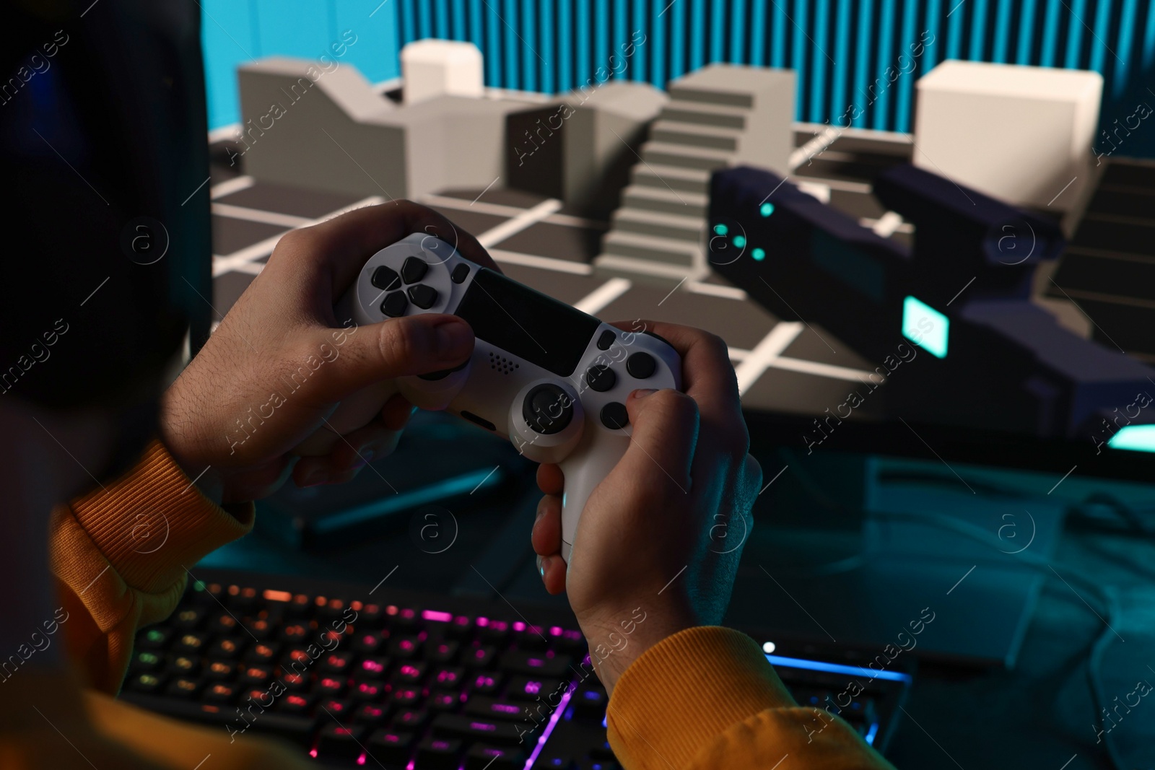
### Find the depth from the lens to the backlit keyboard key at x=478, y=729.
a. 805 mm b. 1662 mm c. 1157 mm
a.

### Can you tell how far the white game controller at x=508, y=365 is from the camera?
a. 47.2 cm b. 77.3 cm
b.

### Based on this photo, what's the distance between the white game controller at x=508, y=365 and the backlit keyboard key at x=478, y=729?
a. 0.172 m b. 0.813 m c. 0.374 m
a.

